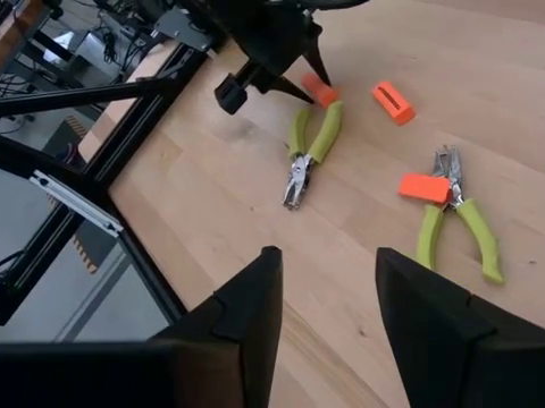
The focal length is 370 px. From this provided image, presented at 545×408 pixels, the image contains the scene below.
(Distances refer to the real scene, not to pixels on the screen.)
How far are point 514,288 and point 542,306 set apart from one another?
0.021 meters

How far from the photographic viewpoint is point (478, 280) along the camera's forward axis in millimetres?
290

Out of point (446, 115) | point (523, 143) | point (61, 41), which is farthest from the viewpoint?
point (61, 41)

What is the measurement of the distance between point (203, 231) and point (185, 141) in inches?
6.73

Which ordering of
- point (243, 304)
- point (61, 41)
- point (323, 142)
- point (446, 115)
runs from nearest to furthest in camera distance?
point (243, 304) < point (446, 115) < point (323, 142) < point (61, 41)

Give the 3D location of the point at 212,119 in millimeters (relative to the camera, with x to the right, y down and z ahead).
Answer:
(-89, -128, 564)

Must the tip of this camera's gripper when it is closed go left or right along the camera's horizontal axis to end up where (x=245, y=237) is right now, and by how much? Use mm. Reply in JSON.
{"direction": "left", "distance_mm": 49}

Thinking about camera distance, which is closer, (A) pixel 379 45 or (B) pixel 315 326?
(B) pixel 315 326

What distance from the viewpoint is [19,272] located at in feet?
2.189

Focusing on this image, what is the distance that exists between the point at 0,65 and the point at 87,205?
1.311 metres

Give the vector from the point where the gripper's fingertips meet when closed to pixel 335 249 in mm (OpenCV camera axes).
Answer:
(46, 29, 264)

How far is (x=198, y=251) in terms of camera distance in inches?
18.87

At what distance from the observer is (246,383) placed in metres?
0.063

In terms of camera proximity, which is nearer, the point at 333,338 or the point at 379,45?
the point at 333,338

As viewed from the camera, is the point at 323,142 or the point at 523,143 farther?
the point at 323,142

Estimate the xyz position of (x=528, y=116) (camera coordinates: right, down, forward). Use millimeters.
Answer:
(231, -80, 314)

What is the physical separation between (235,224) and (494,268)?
28.7 centimetres

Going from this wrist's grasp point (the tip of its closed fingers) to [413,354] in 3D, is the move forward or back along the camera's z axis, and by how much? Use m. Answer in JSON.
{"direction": "back", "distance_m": 0.030}

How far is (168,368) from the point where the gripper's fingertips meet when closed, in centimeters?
7.9

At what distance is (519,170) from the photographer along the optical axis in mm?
302

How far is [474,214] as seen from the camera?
0.302 m

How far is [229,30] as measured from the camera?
37.3 cm

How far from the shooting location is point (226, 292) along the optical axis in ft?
0.249

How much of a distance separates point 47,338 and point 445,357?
2.418 m

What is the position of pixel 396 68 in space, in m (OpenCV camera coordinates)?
(0.144, -0.157, 0.414)

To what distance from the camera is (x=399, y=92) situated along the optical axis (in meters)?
0.400

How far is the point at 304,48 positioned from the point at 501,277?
0.911 feet
